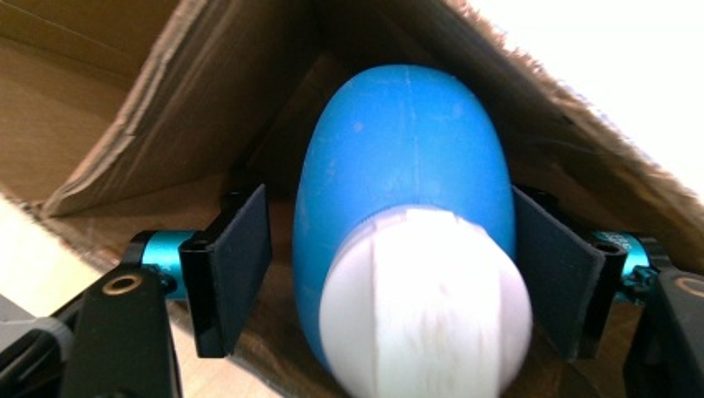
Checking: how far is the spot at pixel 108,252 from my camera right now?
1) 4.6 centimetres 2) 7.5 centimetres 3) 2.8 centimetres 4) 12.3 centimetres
2)
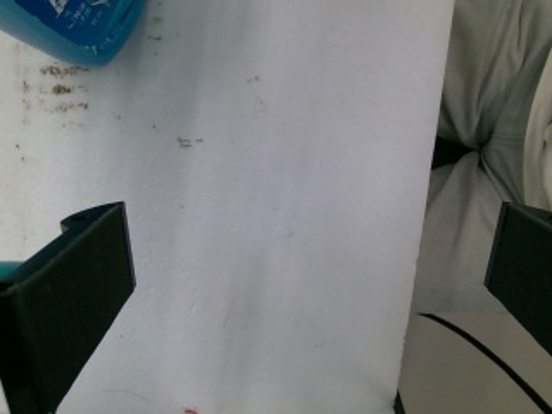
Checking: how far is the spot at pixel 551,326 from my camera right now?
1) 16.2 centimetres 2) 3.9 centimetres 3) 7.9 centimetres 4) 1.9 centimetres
3)
